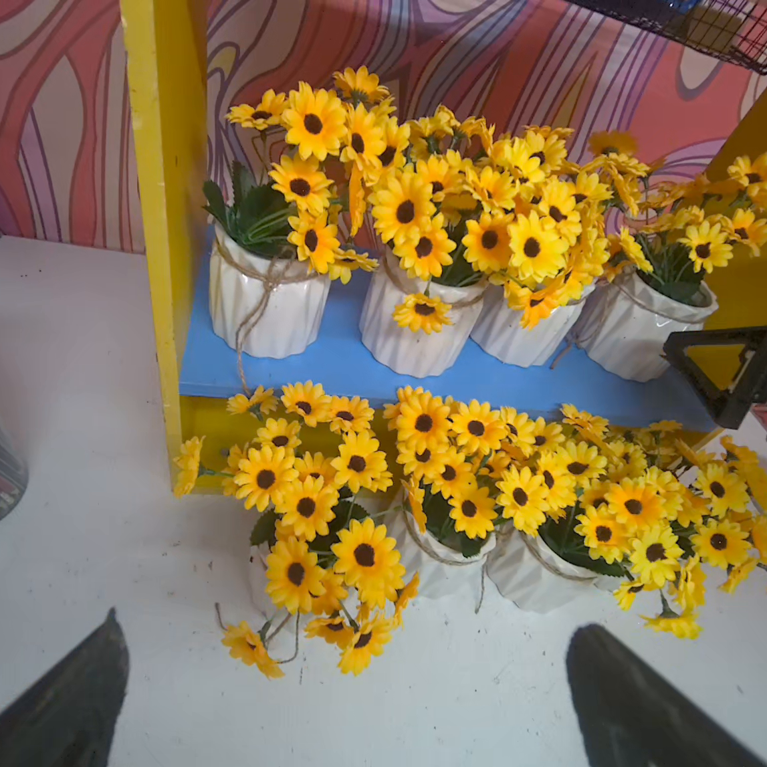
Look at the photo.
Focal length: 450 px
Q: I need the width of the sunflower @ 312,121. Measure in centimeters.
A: 3.3 cm
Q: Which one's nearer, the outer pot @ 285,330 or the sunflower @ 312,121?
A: the sunflower
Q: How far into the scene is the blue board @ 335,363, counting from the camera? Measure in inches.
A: 14.1 in
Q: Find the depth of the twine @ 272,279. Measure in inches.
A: 11.6 in
